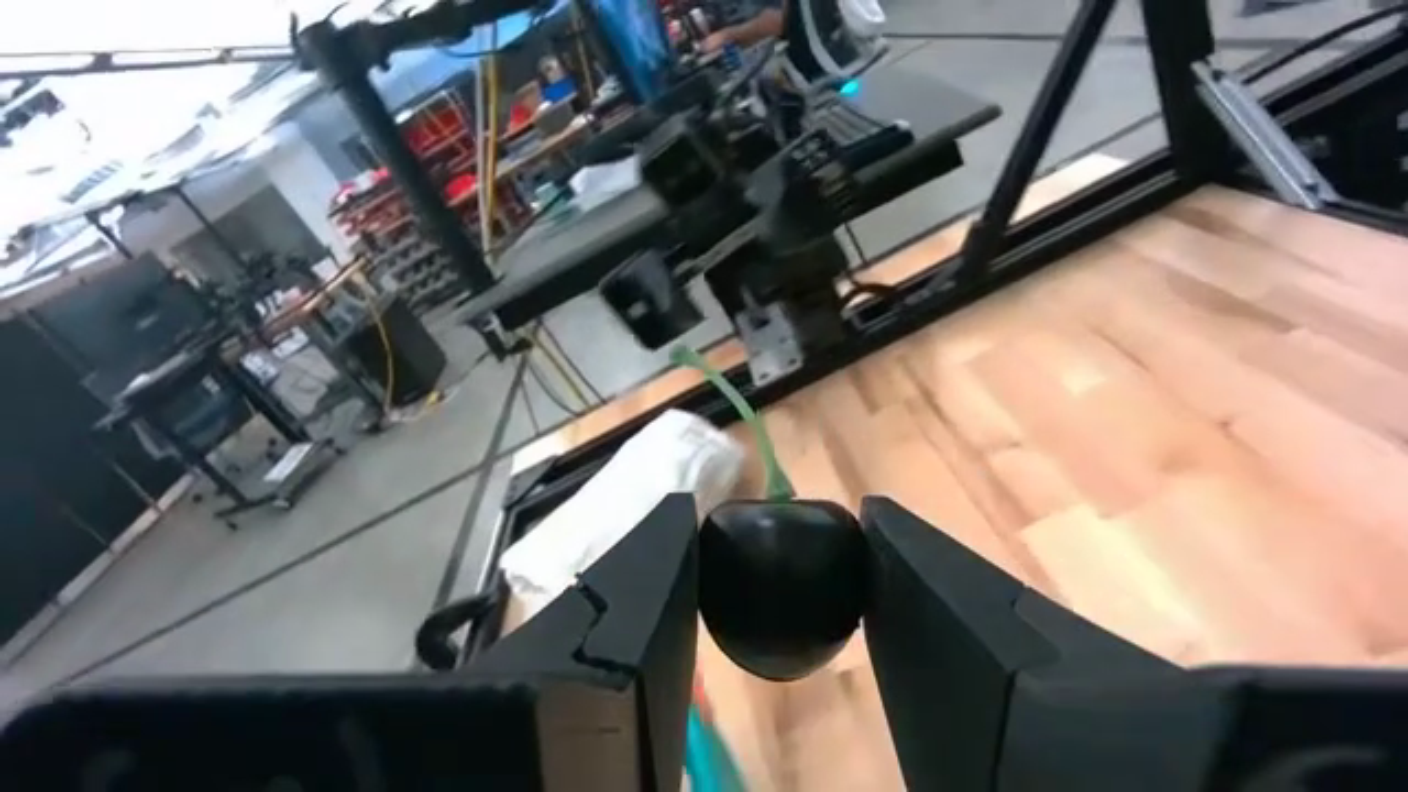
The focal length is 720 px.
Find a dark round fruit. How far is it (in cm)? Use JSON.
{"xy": [779, 546], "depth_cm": 9.2}
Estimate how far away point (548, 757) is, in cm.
3.7
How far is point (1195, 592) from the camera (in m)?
0.350
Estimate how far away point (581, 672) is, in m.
0.057
